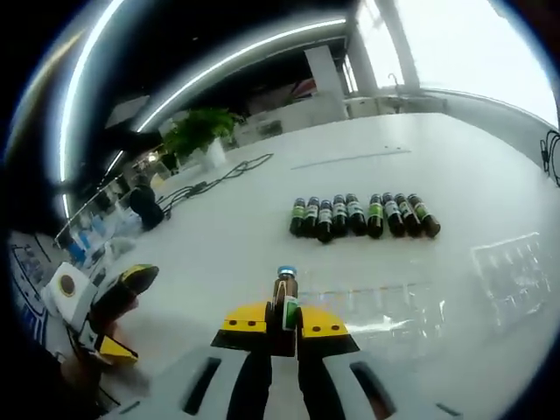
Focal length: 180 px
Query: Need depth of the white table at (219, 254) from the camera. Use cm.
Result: The depth is 25.6 cm.
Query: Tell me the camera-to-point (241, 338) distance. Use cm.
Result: Maybe 6.8 cm.
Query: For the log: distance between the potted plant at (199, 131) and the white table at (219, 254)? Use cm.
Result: I get 64.9 cm.
